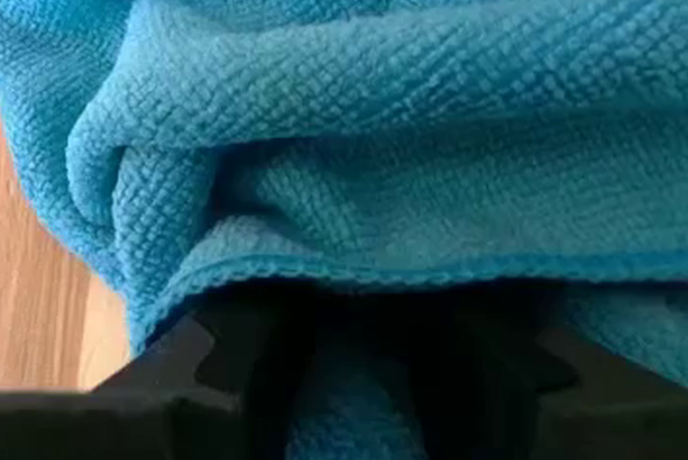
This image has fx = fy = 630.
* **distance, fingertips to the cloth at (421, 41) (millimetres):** 43
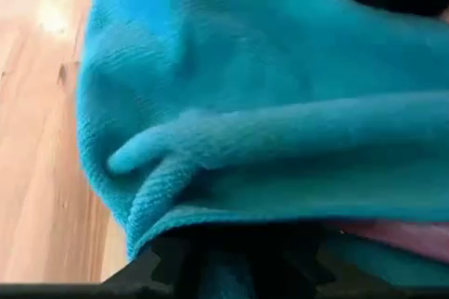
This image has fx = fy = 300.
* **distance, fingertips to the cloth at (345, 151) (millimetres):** 47
